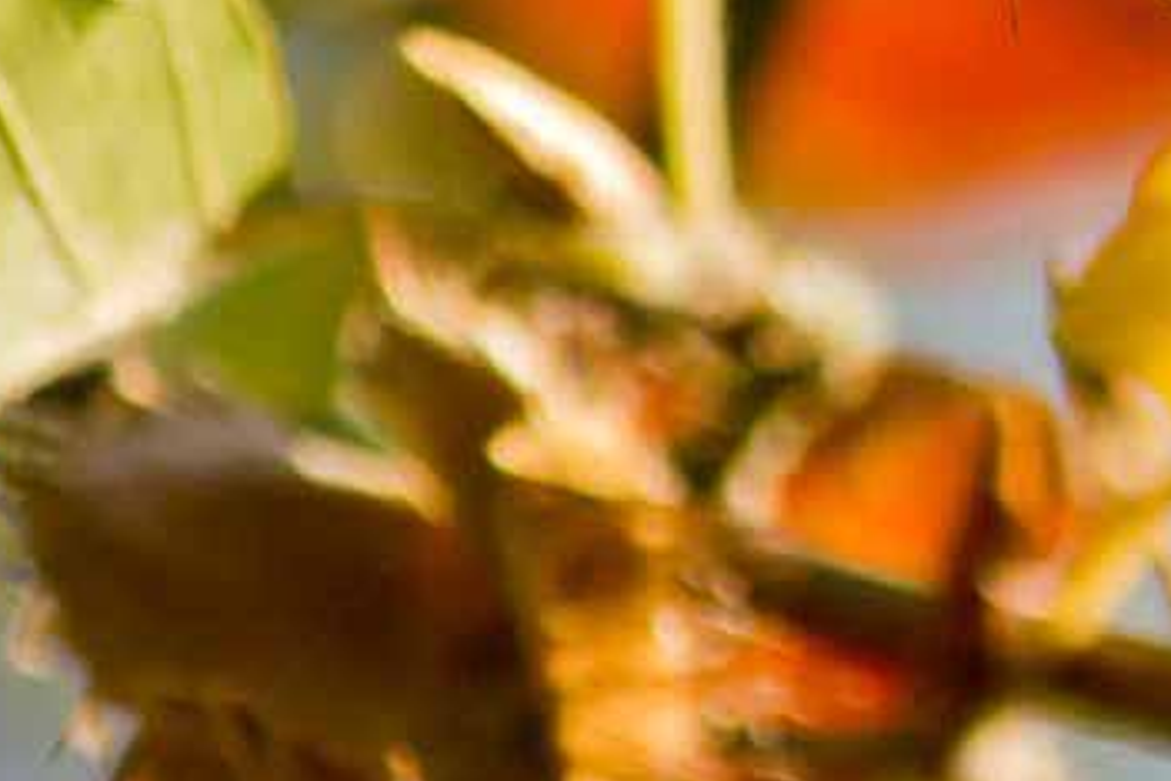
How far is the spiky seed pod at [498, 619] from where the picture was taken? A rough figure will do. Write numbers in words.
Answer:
twenty-three centimetres
